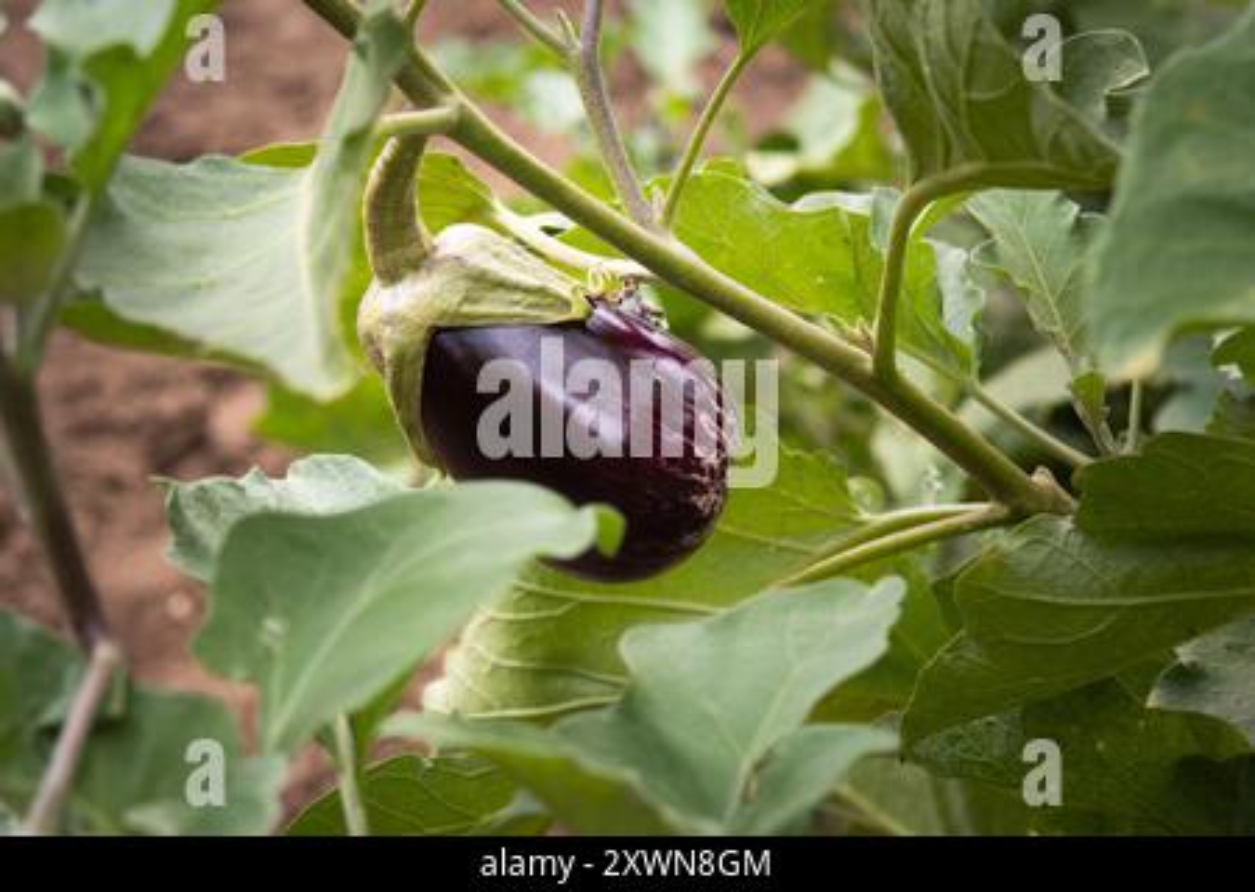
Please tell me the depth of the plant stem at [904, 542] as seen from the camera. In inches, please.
Maybe 37.6 inches.
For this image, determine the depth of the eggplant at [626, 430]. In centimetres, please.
It's roughly 85.9 centimetres from the lens.
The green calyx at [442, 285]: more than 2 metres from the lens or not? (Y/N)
N
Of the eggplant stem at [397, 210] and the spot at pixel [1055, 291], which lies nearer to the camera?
Closer: the eggplant stem at [397, 210]
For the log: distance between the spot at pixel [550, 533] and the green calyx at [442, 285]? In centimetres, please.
Close to 17.3 centimetres.
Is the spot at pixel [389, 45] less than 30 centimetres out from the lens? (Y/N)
N
